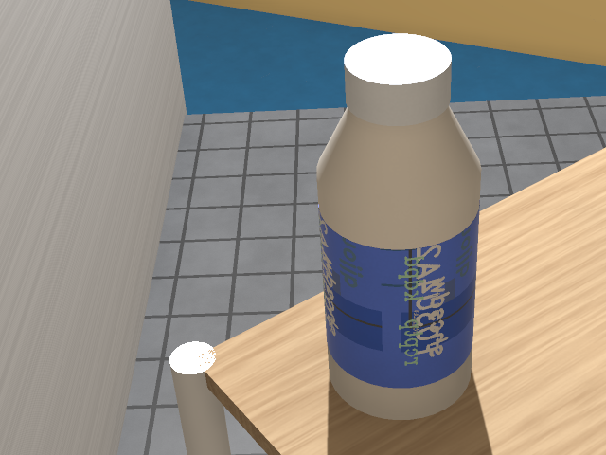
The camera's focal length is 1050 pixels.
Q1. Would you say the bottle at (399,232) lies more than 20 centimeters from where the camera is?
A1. yes

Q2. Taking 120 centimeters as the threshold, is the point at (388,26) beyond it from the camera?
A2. yes

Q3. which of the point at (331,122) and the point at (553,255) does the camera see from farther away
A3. point at (331,122)

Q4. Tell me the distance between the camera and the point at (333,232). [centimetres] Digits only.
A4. 31.3

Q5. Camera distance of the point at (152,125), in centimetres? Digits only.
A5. 93.4

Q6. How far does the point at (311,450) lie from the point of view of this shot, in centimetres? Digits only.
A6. 33.9

